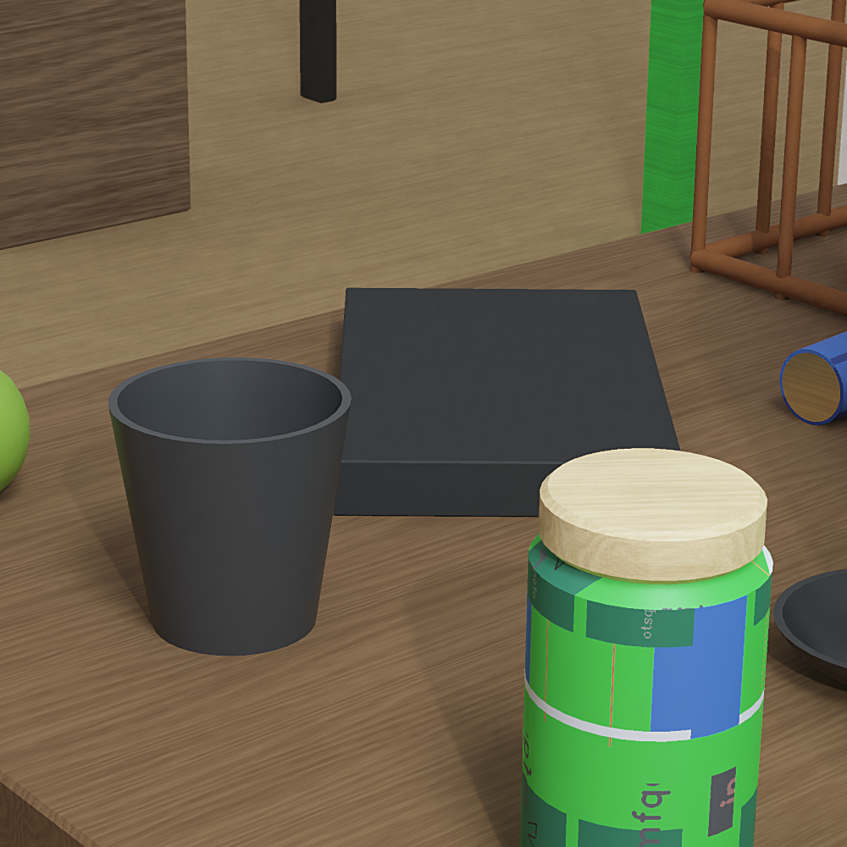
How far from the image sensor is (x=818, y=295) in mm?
1157

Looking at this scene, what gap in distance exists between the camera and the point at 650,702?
63.5cm

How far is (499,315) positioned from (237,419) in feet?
0.818

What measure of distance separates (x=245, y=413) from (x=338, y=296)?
7.743 ft

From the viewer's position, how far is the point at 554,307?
1.093m

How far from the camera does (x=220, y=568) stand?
31.67 inches

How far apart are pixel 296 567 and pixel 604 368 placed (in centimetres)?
24.7

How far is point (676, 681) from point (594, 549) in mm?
41

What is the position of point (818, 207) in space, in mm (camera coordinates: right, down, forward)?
(205, -113, 1273)

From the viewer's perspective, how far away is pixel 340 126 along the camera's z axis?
4034 mm

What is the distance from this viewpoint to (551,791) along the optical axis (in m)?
0.659

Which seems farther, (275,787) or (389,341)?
(389,341)

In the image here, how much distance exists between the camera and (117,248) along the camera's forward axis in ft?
11.148

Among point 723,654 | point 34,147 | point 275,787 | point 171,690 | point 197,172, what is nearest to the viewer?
point 723,654

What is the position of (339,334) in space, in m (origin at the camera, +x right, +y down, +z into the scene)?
(-0.039, -0.041, 1.125)

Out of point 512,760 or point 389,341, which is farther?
point 389,341

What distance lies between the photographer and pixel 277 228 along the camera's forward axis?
349.6cm
